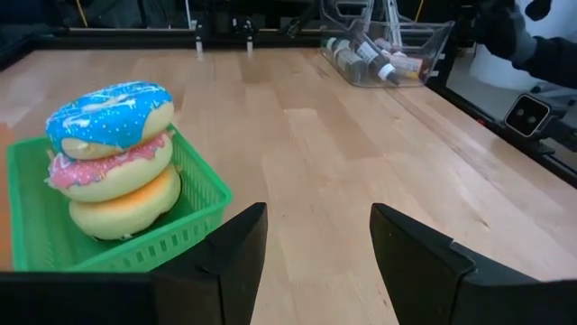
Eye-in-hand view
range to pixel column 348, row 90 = 49.1cm.
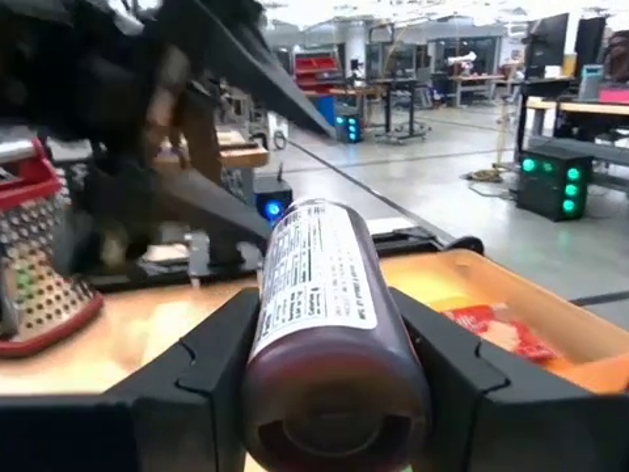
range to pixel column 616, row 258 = 261.9cm.
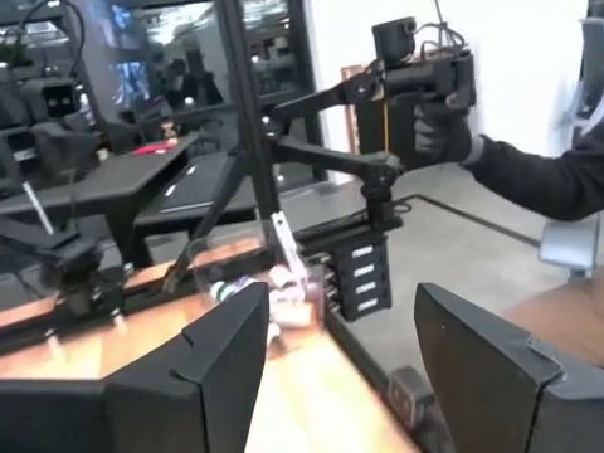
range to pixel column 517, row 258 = 218.1cm.
